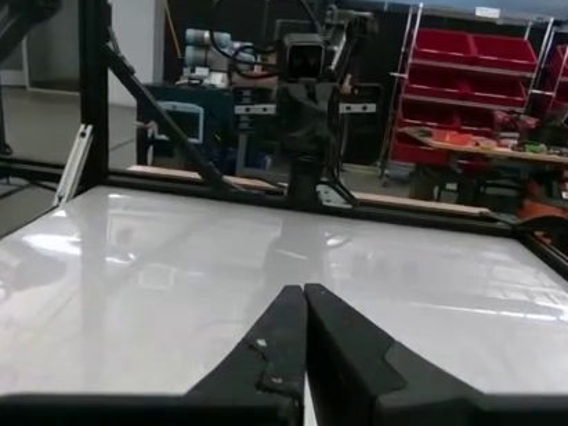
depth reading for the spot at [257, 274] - 51.6cm
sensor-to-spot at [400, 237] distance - 69.0cm
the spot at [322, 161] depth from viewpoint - 72.4cm
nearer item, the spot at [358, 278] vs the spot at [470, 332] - the spot at [470, 332]
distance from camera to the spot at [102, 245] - 53.3cm
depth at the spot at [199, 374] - 34.2cm
